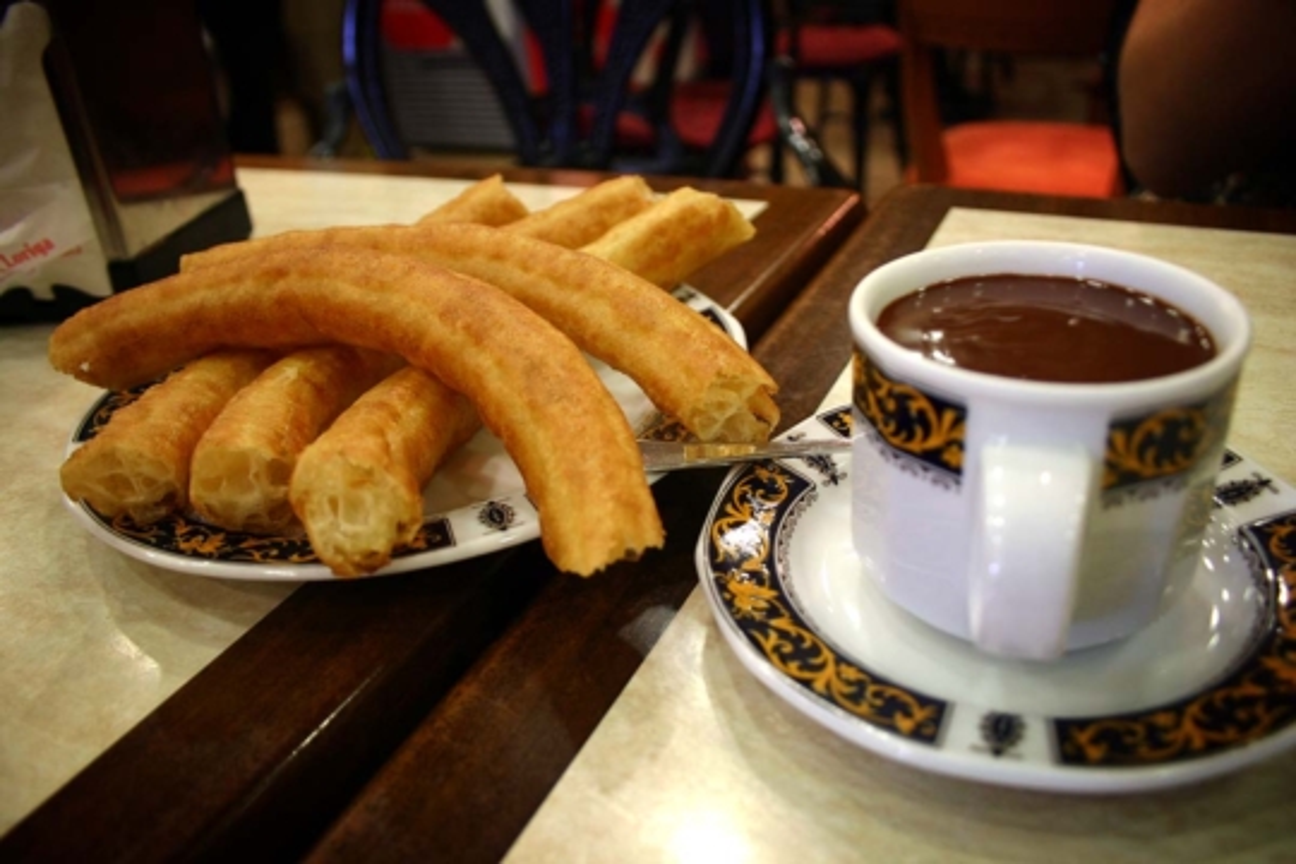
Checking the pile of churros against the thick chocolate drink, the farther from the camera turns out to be the pile of churros.
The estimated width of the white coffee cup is 8.1 centimetres.
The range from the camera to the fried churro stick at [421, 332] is 36.2 centimetres.
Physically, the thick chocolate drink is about 6.8 centimetres in length.
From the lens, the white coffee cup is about 26.3 centimetres away.
